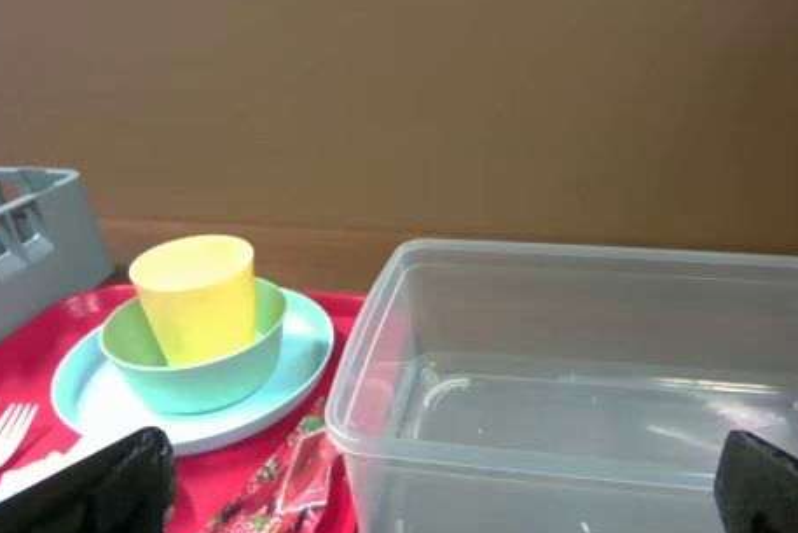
The lateral correction needed for the blue plate @ 95,401 is to the left.
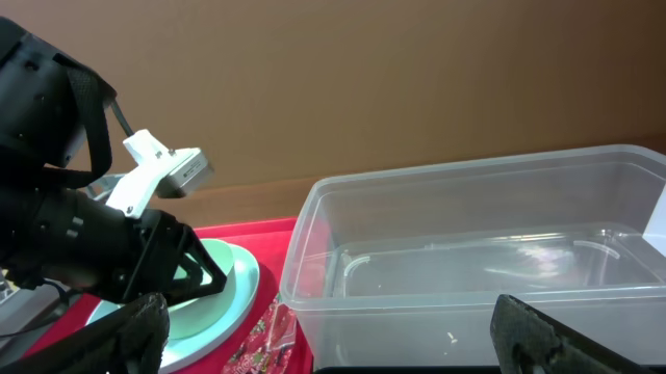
The lateral correction needed for the red tray @ 262,237 is to the left.
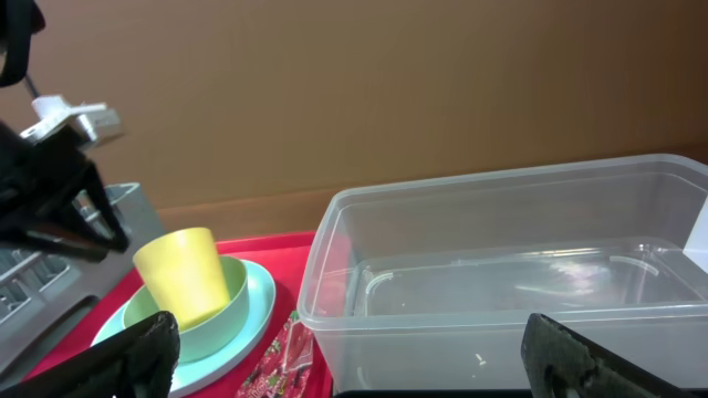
The lateral correction needed for the plate @ 197,374 is to the left.
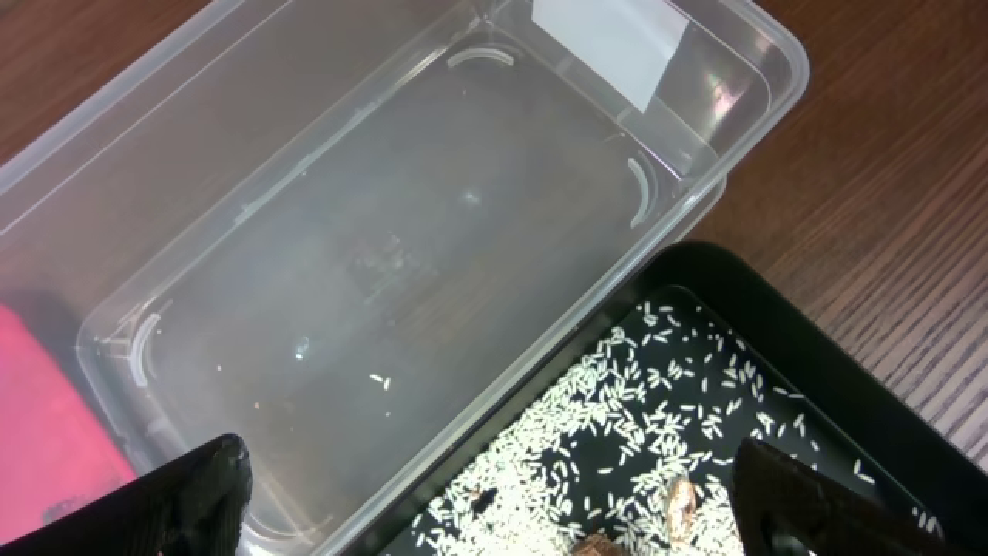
The lateral correction needed for the black tray @ 928,478 is to the right.
